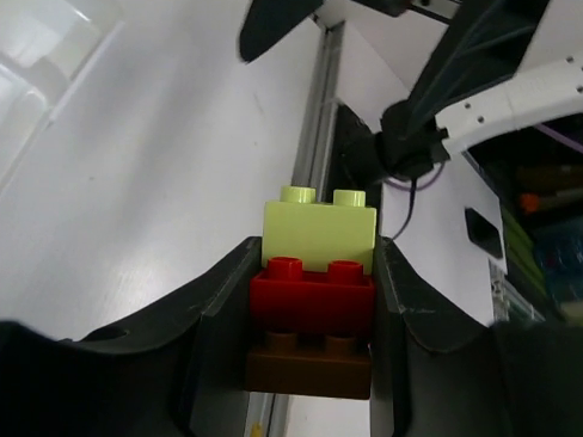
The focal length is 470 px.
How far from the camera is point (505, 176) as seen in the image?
4.299m

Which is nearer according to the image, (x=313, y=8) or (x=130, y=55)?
(x=313, y=8)

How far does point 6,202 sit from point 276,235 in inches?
10.14

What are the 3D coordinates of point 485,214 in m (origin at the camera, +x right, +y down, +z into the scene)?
(0.430, -0.009, 1.010)

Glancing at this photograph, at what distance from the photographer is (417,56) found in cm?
79.7

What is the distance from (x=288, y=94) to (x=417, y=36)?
1.028 ft

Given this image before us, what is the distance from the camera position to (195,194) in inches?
17.20

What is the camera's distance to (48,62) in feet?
1.081

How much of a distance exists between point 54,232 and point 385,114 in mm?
379

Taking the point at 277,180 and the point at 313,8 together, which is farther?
the point at 277,180

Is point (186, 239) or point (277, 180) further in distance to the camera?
point (277, 180)

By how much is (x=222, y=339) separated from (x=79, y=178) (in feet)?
0.993

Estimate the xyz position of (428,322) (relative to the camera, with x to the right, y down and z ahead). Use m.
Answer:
(0.024, 0.018, 0.080)

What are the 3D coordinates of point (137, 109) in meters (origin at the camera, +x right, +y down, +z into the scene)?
(-0.133, -0.096, 0.415)

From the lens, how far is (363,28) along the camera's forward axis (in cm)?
76.4

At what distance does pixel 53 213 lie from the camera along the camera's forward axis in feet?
1.110

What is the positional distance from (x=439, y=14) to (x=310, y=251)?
0.505ft

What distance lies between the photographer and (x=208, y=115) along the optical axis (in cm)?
47.7

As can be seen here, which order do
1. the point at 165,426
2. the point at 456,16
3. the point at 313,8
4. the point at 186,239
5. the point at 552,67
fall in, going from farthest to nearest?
the point at 552,67
the point at 186,239
the point at 313,8
the point at 456,16
the point at 165,426

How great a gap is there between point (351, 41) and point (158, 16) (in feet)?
1.235

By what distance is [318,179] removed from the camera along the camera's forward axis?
571 millimetres

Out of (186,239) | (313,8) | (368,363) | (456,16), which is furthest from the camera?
(186,239)

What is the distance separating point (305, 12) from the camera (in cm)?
21.9
